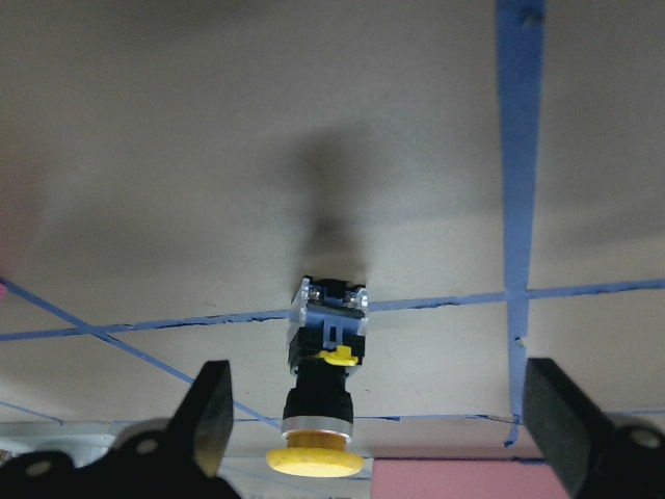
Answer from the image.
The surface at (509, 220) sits 0.170 metres from the camera.
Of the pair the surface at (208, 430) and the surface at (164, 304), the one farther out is the surface at (164, 304).
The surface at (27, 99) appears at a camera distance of 0.132 metres.
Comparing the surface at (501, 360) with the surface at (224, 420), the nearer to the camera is the surface at (224, 420).
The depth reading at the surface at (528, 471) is 0.607 metres.
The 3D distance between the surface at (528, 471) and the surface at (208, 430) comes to 0.603 metres.
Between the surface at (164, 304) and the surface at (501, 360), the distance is 0.198 metres.
